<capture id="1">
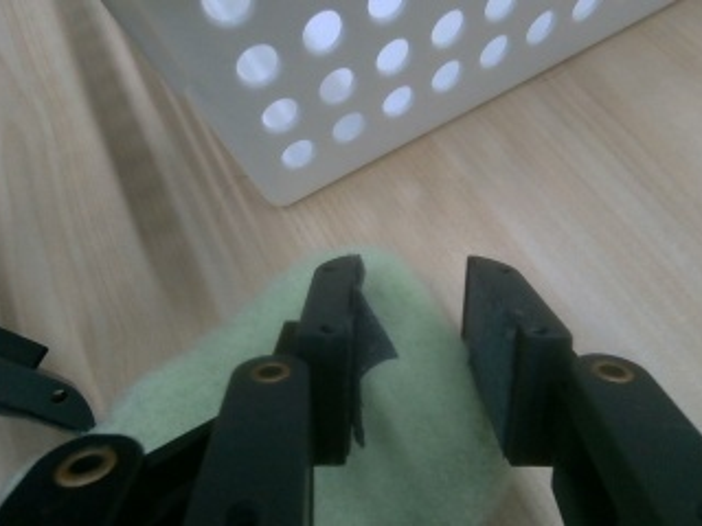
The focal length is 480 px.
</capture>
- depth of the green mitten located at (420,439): 4.5 in
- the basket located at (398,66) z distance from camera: 4.5 in
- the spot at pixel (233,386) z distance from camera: 2.6 in
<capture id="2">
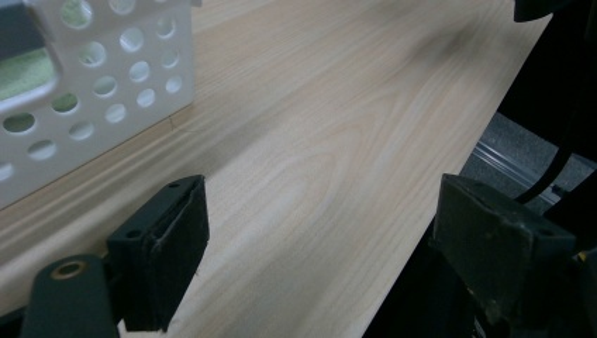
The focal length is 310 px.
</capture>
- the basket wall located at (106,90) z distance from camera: 4.8 in
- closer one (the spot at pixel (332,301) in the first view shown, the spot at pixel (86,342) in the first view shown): the spot at pixel (332,301) in the first view shown
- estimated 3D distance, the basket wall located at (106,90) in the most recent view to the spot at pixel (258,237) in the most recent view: 3.4 in
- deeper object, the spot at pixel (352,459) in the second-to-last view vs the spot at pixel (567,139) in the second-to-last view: the spot at pixel (567,139) in the second-to-last view
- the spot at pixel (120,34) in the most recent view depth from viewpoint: 4.3 in
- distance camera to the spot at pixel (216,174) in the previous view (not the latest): 6.2 in
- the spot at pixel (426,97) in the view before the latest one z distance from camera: 5.1 in
